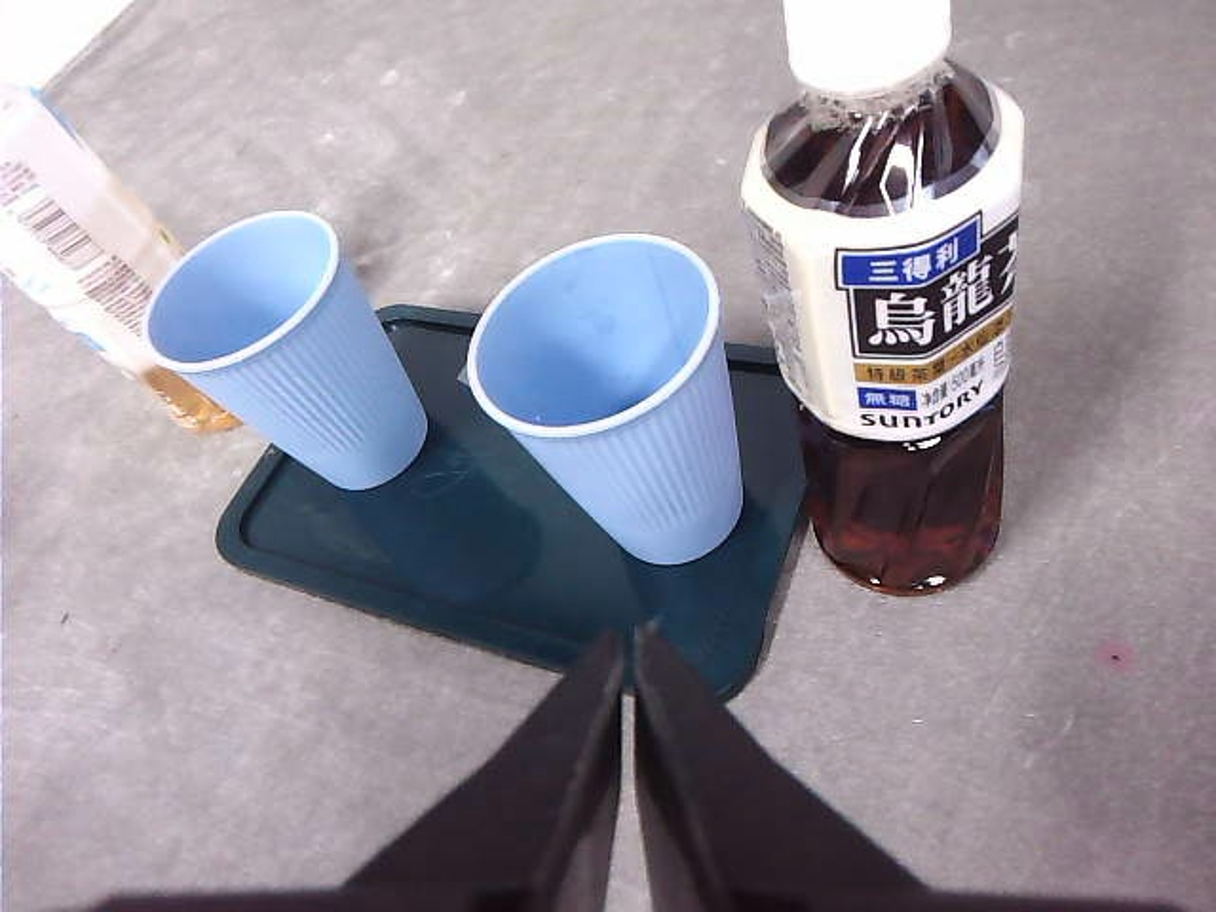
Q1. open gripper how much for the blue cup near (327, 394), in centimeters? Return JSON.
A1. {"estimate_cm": 6.9}

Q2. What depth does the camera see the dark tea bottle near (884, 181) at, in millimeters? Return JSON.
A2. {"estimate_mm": 174}

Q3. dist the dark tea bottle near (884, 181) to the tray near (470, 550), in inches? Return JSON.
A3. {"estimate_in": 9.6}

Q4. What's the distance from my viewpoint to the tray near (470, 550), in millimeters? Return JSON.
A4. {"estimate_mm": 364}

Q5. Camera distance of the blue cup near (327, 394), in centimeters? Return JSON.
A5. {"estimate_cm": 34.1}

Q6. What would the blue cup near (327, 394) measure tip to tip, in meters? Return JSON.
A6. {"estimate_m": 0.119}

